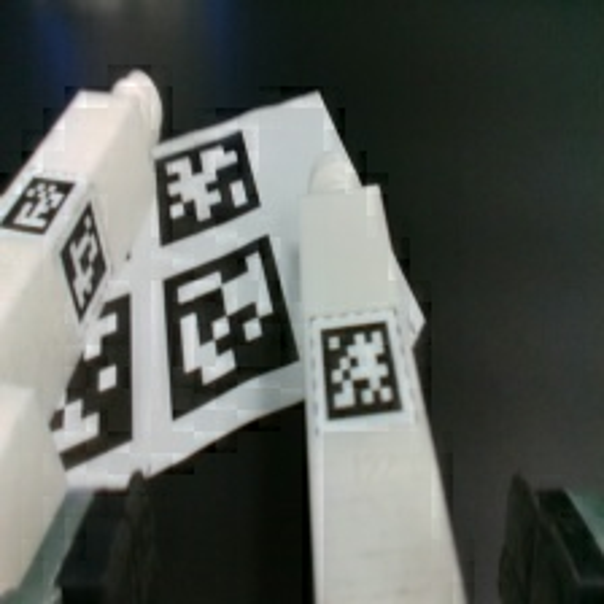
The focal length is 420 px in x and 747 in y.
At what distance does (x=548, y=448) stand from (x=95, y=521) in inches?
5.19

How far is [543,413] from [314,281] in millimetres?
82

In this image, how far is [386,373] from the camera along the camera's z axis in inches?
4.60

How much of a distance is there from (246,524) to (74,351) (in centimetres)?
8.3

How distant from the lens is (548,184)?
205 millimetres

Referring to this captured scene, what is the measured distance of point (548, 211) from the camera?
19.6 cm

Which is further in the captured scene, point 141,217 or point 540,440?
point 141,217

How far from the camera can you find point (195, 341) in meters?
0.17

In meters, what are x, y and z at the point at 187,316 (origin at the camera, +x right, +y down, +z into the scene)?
(-0.049, 0.005, 0.175)

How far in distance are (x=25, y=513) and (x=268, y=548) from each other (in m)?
0.07

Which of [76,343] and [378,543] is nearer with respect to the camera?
[378,543]

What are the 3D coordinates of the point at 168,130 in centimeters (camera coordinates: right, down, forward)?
(-8.0, -5.4, 24.7)

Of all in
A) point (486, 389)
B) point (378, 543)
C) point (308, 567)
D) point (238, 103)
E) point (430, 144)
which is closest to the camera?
point (378, 543)

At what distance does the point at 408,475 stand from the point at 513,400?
0.07m

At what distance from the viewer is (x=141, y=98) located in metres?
0.21

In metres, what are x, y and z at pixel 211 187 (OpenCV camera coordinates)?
(-0.048, -0.032, 0.218)

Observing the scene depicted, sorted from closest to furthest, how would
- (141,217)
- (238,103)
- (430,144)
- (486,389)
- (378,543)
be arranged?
(378,543) → (486,389) → (141,217) → (430,144) → (238,103)

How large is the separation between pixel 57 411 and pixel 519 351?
0.17 metres

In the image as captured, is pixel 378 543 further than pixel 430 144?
No

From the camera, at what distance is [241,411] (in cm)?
15.1

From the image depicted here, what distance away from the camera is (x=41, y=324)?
0.15 m

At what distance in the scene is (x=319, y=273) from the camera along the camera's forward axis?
0.14m

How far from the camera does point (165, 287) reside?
18.4 cm
